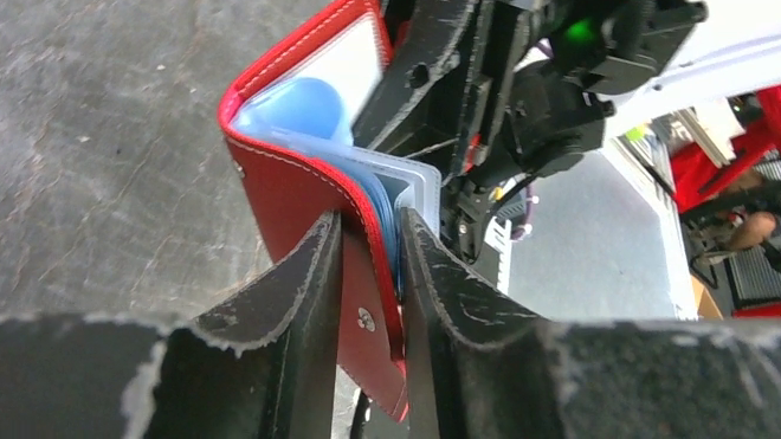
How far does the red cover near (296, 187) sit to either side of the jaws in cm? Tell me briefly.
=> Close to 2.1 cm left.
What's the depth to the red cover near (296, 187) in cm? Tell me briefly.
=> Estimated at 14.4 cm.
